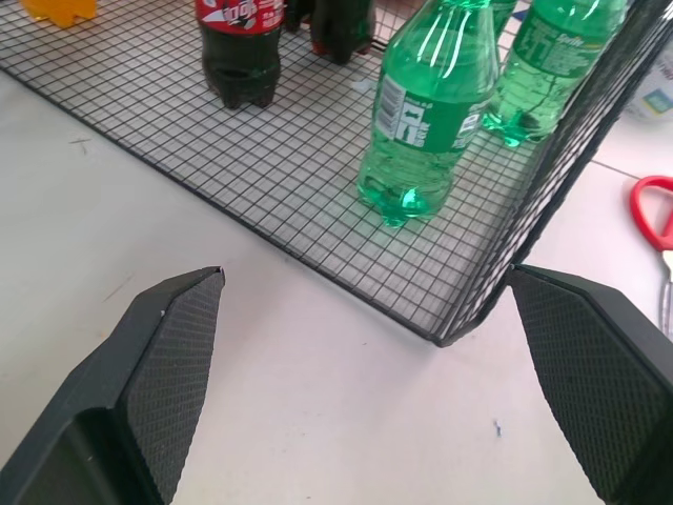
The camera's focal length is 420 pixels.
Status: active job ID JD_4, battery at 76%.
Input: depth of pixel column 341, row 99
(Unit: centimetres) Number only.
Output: 37.0
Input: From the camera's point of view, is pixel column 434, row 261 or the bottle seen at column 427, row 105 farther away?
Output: pixel column 434, row 261
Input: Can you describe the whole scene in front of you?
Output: I see a black wire mesh basket or tray on a white surface, with green bottles and dark soda bottles standing in it. Something with red handles, which looks like a pair of scissors, lies to the right, and part of an orange-yellow object shows at the top left. My two dark gripper fingers are open in the foreground.
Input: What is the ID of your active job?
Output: JD_4
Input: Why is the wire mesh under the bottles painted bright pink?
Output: It isn't pink; the mesh is black.
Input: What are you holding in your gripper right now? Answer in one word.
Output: Nothing
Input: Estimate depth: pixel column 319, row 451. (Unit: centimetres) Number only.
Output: 20.3
